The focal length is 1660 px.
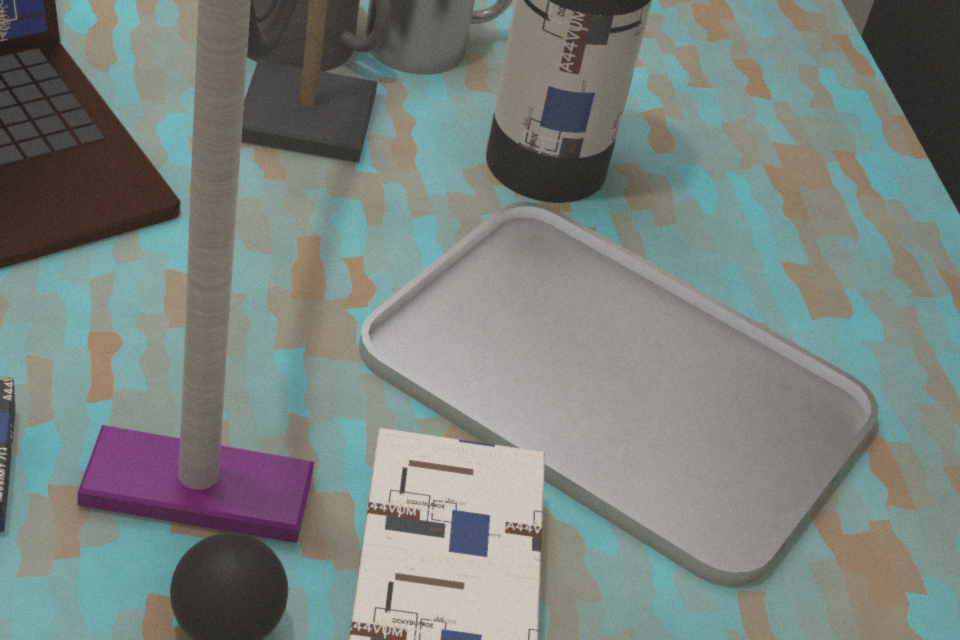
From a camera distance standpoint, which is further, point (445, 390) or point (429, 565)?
point (445, 390)

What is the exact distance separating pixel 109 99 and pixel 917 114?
674 millimetres

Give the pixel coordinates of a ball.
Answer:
[229,589]

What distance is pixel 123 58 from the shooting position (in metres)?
1.204

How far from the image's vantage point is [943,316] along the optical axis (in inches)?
44.60

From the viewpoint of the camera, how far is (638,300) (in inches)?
43.01

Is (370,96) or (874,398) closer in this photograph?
(874,398)

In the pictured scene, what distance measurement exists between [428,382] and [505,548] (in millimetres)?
162

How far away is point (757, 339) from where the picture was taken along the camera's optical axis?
108.1cm

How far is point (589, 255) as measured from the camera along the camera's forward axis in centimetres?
111.8

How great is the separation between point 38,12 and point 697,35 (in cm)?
51.7

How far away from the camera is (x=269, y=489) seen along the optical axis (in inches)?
35.97

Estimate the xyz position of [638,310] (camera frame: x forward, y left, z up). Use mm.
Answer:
(1085, -104, 6)

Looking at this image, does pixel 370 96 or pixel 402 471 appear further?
pixel 370 96

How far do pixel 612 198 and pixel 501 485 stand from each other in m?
0.327

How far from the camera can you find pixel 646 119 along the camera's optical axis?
4.093ft

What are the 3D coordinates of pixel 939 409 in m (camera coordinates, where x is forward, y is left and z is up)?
(1.065, -0.295, -0.057)

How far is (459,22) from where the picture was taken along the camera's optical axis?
122.7cm
